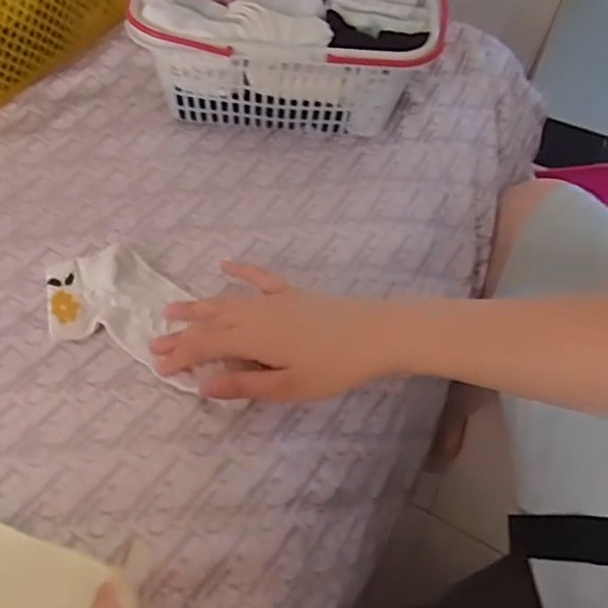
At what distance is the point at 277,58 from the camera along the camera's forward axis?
1.592 ft

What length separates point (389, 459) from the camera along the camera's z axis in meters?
0.505

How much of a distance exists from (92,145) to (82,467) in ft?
1.003

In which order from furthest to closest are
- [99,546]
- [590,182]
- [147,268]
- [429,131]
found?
1. [590,182]
2. [429,131]
3. [147,268]
4. [99,546]

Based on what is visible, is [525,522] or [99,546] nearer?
[99,546]

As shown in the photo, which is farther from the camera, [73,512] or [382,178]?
[382,178]

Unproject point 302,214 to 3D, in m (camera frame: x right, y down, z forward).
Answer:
(-0.003, -0.081, 0.529)

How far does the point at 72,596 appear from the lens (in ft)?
1.147

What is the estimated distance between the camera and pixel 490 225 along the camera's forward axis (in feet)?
1.977

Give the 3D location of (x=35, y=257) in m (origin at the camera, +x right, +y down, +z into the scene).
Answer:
(-0.222, -0.040, 0.477)

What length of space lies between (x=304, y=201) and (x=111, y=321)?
200 millimetres

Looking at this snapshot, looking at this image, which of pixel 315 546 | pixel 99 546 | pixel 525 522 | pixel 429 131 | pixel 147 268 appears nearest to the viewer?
pixel 99 546

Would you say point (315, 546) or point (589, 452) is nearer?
point (315, 546)

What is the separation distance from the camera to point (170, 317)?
1.511 feet

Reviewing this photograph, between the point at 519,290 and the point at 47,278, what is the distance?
0.430 metres

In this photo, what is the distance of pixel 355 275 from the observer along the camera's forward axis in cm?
50.3

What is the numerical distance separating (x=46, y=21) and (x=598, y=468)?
64.3cm

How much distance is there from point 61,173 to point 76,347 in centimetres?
18.5

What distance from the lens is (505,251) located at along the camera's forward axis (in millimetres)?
604

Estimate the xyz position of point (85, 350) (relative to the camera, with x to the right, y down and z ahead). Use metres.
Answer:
(-0.165, 0.034, 0.446)

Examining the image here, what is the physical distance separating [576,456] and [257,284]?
285 mm

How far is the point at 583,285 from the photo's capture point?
22.52 inches

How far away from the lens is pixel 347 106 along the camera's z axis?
1.796 ft
